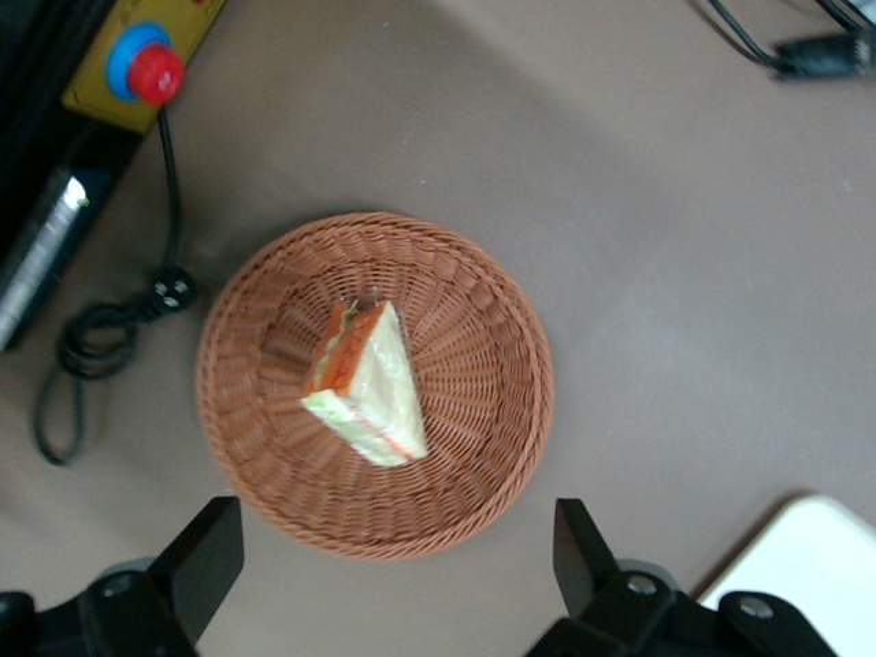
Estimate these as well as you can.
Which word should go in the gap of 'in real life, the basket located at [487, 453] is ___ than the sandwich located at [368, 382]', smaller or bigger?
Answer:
bigger
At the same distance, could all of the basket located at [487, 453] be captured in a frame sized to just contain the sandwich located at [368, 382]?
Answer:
no
